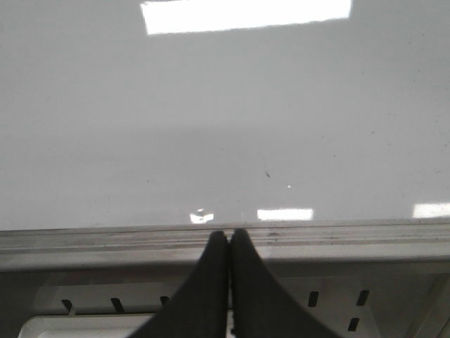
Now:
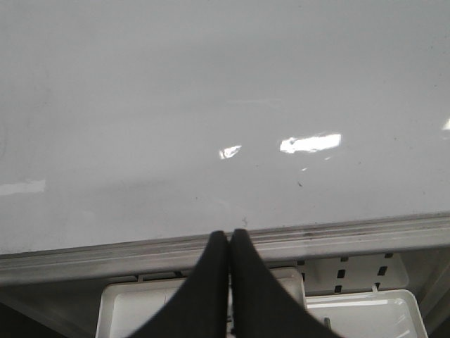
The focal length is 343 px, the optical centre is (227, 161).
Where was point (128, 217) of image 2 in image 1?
[64, 204]
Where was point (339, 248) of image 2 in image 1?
[308, 252]
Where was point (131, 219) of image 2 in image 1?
[67, 206]
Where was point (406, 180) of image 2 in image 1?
[383, 186]
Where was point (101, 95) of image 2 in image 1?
[59, 65]
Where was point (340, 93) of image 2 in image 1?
[316, 89]
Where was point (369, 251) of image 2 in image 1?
[342, 257]
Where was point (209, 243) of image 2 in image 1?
on the gripper
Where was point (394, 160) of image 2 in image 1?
[371, 164]
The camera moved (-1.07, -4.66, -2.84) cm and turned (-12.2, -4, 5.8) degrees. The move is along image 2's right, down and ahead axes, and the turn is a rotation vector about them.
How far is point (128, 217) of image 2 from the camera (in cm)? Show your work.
In image 1: (64, 204)
Lens distortion: small
Corrected for the turn = (64, 204) rotated by (12.2, 4, -5.8) degrees = (95, 145)
Disparity in y = 145 - 217 = -72 px
Pixels from centre = 145 - 161 = -16 px
Depth = (focal length · move down - pixels from centre · move ahead) / disparity = (343 · (-4.66) - (-16) · (-2.84)) / (-72) = (-1598.38 - 45.44) / (-72) = -1643.82 / (-72) = 22.8 cm
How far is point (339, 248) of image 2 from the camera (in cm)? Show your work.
In image 1: (308, 252)
Lens distortion: small
Corrected for the turn = (308, 252) rotated by (12.2, 4, -5.8) degrees = (336, 168)
Disparity in y = 168 - 248 = -80 px
Pixels from centre = 168 - 161 = 7 px
Depth = (focal length · move down - pixels from centre · move ahead) / disparity = (343 · (-4.66) - 7 · (-2.84)) / (-80) = (-1598.38 - (-19.88)) / (-80) = -1578.5 / (-80) = 19.7 cm
